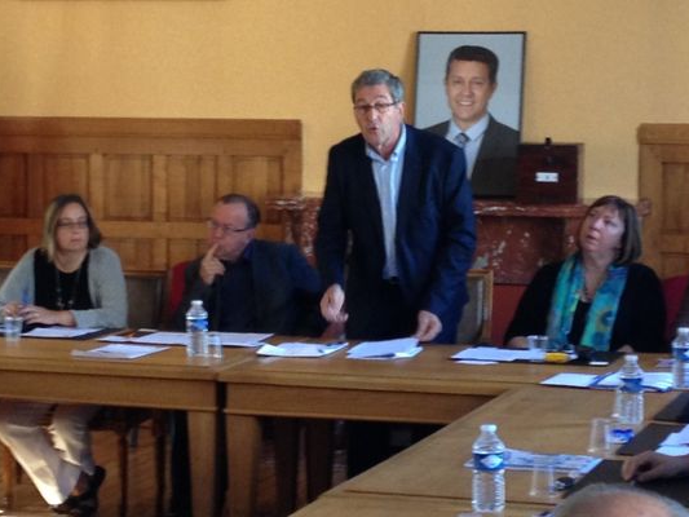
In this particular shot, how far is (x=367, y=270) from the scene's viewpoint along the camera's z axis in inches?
198

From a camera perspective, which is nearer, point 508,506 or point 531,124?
point 508,506

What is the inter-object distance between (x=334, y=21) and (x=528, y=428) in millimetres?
3998

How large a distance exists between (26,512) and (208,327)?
951mm

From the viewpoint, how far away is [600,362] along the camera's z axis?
452cm

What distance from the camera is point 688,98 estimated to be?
663 cm

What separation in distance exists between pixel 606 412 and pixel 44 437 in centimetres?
236

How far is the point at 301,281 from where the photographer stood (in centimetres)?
555

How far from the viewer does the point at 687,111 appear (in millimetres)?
6635

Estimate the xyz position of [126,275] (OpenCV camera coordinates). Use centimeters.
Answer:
(-89, 7, 588)

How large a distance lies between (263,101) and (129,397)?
9.91ft

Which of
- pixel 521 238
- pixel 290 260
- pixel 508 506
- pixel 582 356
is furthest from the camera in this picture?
pixel 521 238

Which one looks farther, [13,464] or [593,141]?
[593,141]

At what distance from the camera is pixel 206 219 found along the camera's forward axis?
7265 millimetres

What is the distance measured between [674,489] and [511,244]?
3979 mm

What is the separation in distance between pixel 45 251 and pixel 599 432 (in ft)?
9.94

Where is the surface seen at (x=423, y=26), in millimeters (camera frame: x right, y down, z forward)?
(378, -1113, 6911)

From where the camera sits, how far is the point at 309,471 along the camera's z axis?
5.05 m

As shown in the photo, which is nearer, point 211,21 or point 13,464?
point 13,464

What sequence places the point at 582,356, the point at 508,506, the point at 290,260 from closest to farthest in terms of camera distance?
the point at 508,506 < the point at 582,356 < the point at 290,260

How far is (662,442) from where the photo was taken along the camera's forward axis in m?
3.17

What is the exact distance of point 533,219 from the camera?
21.7ft

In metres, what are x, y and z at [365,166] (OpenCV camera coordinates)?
(0.07, -0.32, 5.04)
